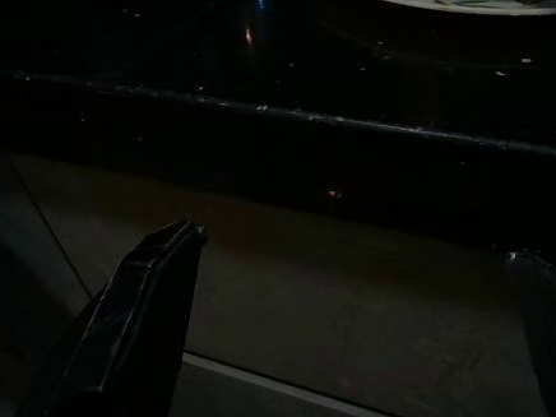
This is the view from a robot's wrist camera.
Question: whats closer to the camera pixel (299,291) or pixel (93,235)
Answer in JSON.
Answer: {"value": "pixel (299,291)"}

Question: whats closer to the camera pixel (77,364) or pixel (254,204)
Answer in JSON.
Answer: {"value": "pixel (77,364)"}

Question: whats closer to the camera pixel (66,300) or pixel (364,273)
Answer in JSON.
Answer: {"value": "pixel (364,273)"}

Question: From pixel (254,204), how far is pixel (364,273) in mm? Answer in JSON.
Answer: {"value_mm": 59}

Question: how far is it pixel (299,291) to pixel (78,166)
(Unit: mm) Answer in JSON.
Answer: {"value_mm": 123}

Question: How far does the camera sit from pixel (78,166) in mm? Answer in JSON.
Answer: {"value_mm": 254}

